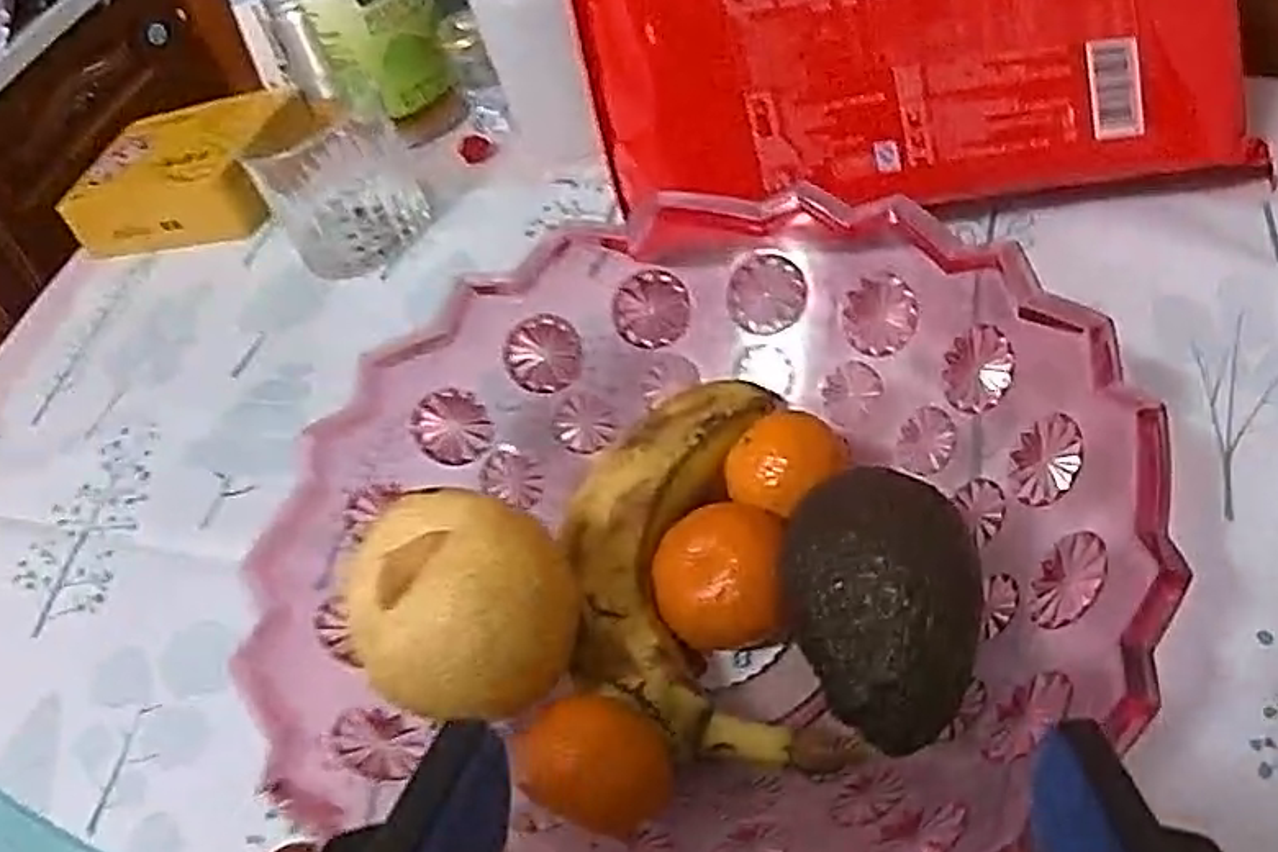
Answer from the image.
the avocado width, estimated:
5.4 cm
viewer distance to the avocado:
25.7 cm
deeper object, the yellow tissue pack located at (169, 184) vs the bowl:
the yellow tissue pack
